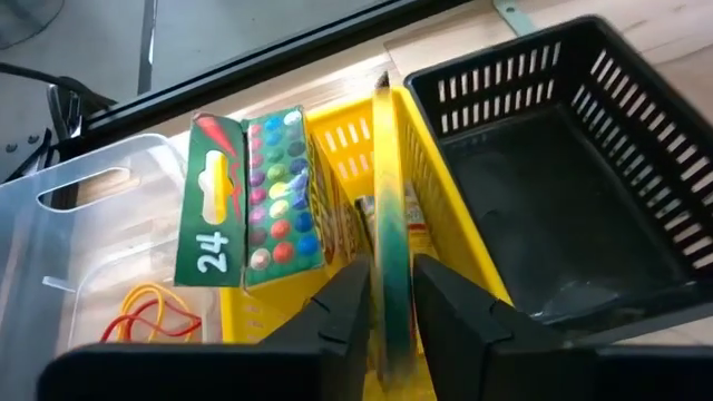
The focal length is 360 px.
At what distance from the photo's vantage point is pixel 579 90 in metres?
0.214

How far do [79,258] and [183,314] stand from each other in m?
0.099

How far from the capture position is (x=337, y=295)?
0.076 meters

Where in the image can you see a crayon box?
[389, 233]

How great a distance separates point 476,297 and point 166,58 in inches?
79.83

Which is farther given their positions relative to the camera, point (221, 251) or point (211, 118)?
point (211, 118)

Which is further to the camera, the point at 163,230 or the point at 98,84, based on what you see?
the point at 98,84

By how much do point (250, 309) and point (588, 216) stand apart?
18.4cm

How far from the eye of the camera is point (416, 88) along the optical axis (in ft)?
0.669

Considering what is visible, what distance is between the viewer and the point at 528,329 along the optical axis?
0.206 ft

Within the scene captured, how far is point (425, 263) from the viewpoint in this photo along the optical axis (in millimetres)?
98

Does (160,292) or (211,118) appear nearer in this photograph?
(211,118)

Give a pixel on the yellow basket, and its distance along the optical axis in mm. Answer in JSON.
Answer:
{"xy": [447, 241], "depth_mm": 175}

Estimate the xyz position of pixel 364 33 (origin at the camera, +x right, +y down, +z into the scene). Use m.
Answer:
(0.004, -0.141, 0.299)

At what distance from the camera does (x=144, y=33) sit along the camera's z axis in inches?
73.03

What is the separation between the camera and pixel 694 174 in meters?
0.160

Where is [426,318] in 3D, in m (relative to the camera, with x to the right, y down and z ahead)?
(0.016, 0.028, 0.089)

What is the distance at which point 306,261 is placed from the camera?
4.32 inches

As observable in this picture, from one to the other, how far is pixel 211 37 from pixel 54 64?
0.955 metres
